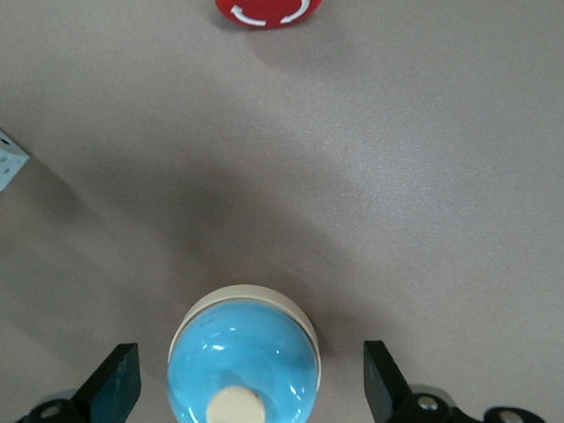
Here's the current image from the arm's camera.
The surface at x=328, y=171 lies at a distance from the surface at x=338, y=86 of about 1.3 inches.
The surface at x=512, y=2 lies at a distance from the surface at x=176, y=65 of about 5.3 inches.
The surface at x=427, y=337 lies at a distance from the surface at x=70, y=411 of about 5.4 inches.
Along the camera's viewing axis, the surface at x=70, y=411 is 4.0 inches out.
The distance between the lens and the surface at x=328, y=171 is 6.2 inches.
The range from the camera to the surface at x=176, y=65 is 6.0 inches.
